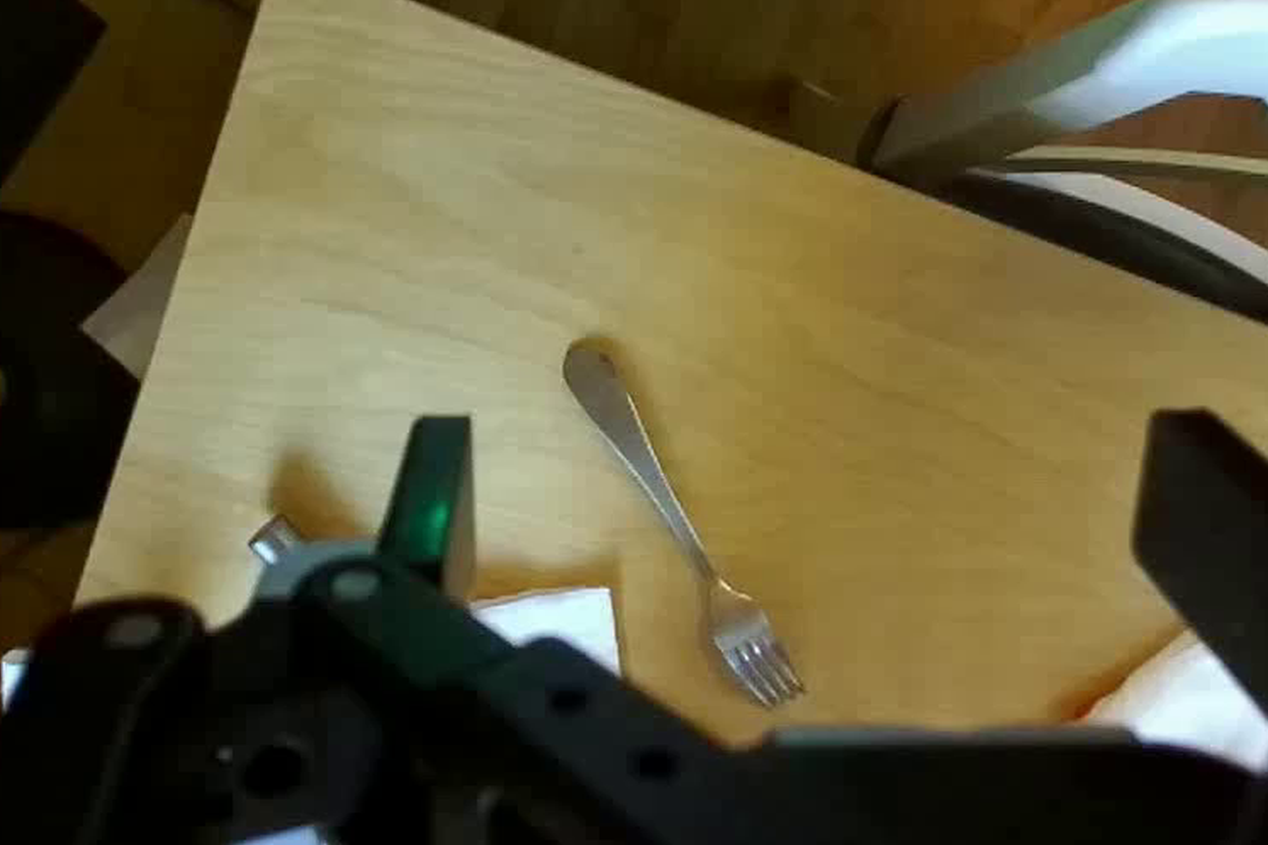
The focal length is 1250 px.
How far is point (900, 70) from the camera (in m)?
1.218
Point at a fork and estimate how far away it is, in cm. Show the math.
Pixel: (742, 630)
Endpoints: (579, 342), (780, 704)
Size in the image = sqrt((780 - 579)^2 + (704 - 342)^2) = 414 px
True size ≈ 20.6 cm
Distance = focal length * true size / size in the image = 1250 * 20.6 / 414 = 62.2 cm
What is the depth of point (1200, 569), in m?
0.145
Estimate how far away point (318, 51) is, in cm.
55.3
